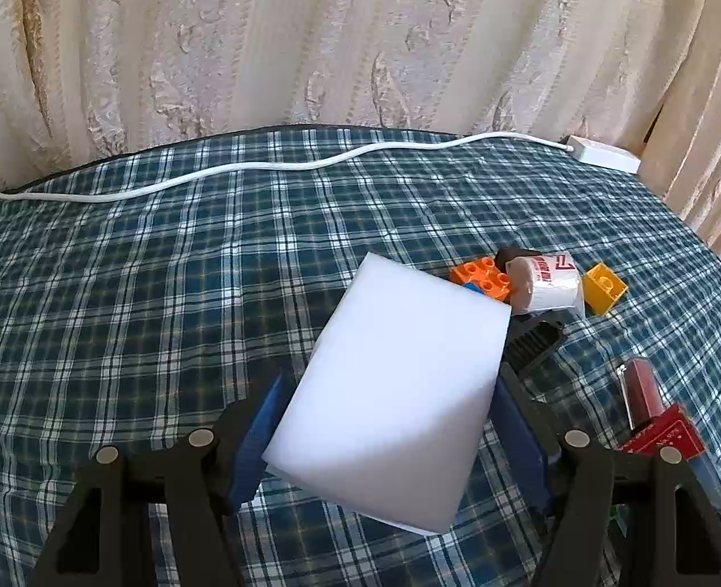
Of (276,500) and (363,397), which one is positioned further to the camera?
(276,500)

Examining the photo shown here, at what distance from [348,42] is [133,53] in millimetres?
222

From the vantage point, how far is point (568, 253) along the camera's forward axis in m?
0.267

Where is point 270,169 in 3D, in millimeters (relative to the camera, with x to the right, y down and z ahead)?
(-84, -112, 299)

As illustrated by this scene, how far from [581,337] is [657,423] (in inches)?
3.68

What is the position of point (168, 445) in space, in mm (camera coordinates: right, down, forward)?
(-92, 73, 136)

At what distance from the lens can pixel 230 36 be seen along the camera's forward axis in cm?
24.5

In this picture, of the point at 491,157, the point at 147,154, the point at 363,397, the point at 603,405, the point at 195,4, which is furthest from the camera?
the point at 491,157

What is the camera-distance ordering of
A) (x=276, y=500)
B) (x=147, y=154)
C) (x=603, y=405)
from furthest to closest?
(x=147, y=154)
(x=603, y=405)
(x=276, y=500)

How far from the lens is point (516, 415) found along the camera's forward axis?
86 millimetres

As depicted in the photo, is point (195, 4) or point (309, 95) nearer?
point (195, 4)

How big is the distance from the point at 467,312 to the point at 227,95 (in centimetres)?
33.0

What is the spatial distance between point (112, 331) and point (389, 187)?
0.812 ft

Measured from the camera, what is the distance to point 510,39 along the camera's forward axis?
0.296 meters

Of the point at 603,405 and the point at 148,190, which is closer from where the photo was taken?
the point at 603,405

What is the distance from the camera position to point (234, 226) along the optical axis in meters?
0.243

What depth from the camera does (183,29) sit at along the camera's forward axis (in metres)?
0.224

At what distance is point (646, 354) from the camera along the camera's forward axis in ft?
0.634

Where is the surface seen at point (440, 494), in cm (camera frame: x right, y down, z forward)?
(2.1, 5.6, 8.4)

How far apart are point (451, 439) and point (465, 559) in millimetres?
80

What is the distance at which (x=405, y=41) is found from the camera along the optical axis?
0.295 metres

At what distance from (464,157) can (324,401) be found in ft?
1.153

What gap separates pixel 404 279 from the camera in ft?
0.398
